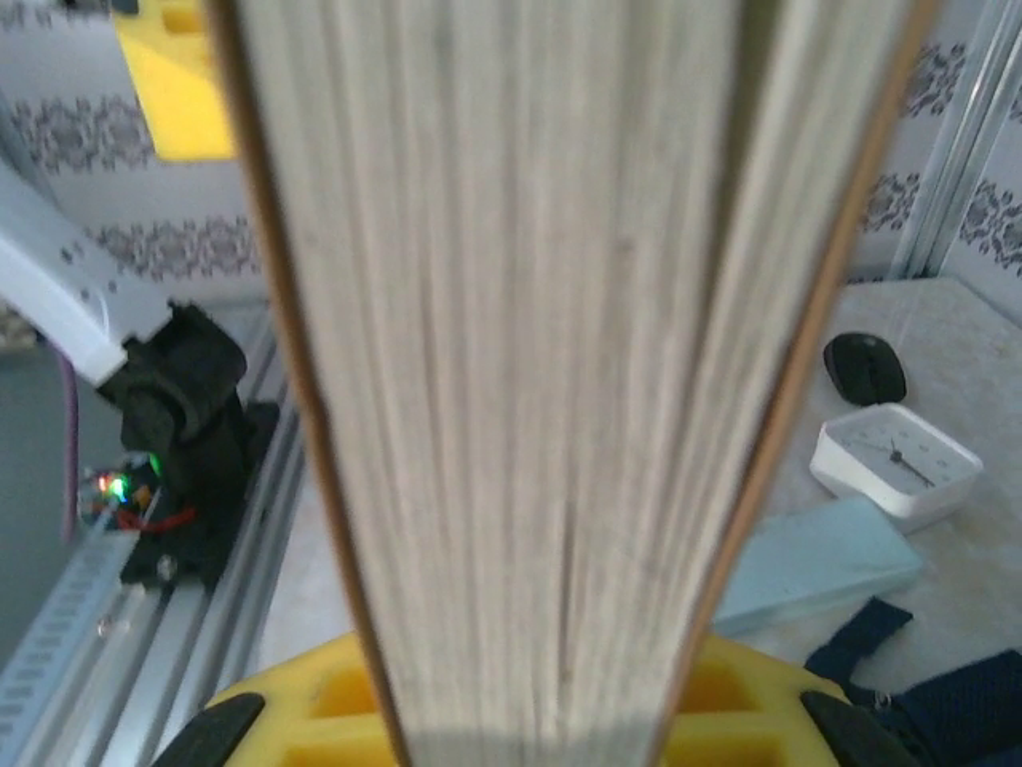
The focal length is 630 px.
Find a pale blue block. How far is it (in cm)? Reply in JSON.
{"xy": [832, 555], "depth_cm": 40.8}
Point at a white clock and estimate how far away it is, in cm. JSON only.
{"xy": [882, 454], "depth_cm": 46.1}
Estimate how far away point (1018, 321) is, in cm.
64.9
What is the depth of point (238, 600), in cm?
43.5
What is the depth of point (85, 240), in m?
0.404
